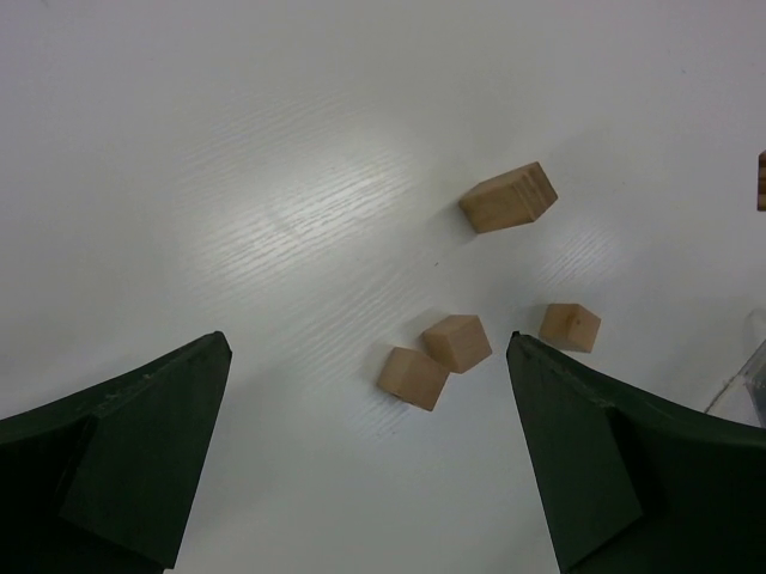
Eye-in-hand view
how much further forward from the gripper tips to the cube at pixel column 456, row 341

88 millimeters

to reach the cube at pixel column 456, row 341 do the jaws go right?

Yes

